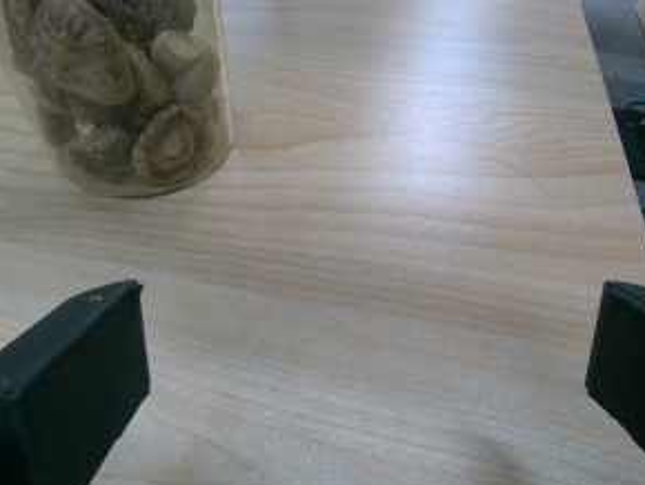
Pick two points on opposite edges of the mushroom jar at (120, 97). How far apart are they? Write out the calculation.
True size ≈ 6.0 cm
Edges: (21, 97), (227, 97)
Size in the image = 227 - 21 = 206 px
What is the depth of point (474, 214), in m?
0.162
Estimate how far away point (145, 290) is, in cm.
13.7
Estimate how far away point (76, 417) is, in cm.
6.8
